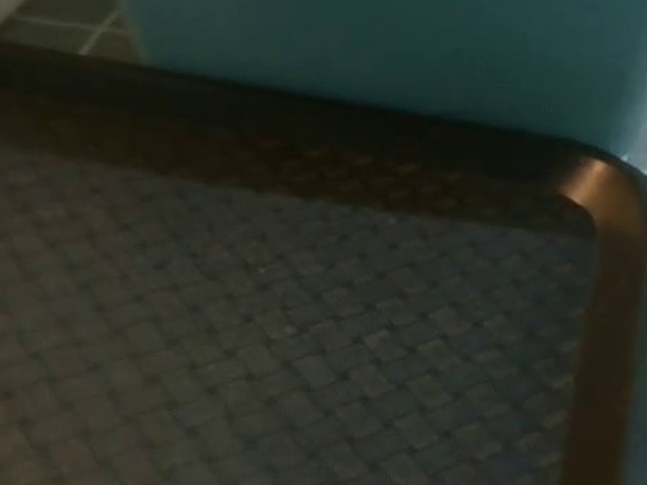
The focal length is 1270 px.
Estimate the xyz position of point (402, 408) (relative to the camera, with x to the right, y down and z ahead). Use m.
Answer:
(0.020, 0.042, 0.321)

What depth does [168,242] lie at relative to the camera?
37.8 centimetres

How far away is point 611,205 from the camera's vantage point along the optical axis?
38.2 centimetres

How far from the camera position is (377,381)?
0.33m

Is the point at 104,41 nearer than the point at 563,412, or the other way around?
the point at 563,412

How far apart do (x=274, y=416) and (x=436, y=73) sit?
5.64 inches

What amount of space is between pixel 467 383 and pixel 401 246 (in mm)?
62

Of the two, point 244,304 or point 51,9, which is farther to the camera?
point 51,9

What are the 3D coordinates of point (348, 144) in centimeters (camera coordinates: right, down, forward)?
(0.8, -3.2, 41.7)

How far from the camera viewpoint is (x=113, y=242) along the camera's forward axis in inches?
14.86

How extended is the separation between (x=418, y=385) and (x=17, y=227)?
12.9 centimetres

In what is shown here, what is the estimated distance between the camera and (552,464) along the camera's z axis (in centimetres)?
30.5

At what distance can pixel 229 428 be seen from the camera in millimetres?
315

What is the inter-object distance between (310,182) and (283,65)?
47mm

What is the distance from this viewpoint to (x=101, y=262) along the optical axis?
0.37 meters

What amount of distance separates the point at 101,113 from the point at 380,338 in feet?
0.46

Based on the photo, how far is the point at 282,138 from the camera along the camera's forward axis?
0.42 meters

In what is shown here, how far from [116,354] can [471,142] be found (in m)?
0.14

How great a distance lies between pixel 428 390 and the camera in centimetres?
32.6

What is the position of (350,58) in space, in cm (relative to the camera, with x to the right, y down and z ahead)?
(0.9, -5.9, 41.7)

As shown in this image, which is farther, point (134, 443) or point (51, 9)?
point (51, 9)
